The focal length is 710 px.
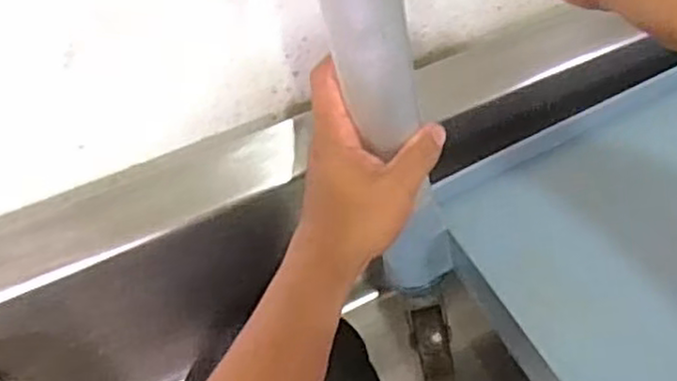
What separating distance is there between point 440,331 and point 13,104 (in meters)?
0.382

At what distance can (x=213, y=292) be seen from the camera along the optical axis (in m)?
0.746

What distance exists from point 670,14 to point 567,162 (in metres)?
0.397

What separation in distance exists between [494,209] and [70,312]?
383mm

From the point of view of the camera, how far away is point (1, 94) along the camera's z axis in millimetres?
596

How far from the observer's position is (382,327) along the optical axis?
0.742 m

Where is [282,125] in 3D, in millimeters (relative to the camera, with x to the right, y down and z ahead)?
(-44, -59, 661)

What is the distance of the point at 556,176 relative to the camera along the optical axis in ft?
1.976

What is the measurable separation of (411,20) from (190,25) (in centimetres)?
19.0

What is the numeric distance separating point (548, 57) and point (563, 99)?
4.9 cm

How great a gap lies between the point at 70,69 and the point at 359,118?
0.234 meters

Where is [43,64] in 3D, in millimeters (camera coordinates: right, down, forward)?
(-204, -93, 582)

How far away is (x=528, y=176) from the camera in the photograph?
2.008ft

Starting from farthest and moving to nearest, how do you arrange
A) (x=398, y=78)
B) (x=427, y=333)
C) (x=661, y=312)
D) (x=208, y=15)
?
(x=427, y=333), (x=208, y=15), (x=661, y=312), (x=398, y=78)

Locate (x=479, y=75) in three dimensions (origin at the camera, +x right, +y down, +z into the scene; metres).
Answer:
(0.142, -0.115, 0.692)

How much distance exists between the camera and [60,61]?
581 millimetres

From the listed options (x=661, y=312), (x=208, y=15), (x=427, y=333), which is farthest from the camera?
(x=427, y=333)

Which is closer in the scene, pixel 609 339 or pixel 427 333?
pixel 609 339

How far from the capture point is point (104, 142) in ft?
2.057

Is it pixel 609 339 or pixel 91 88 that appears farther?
pixel 91 88

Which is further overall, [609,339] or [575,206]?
[575,206]

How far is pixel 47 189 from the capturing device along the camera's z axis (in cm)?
64.5

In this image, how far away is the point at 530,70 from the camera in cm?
68.8
